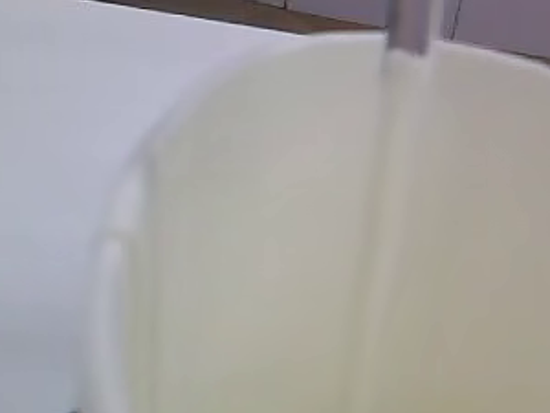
Is the gap between the camera and the brown floor near (x=228, y=6) smaller than 3 feet? Answer in JSON.
=> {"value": false}
dist the point at (x=528, y=4) to the point at (x=481, y=21) in feet? Answer in JSON.
=> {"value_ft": 0.4}
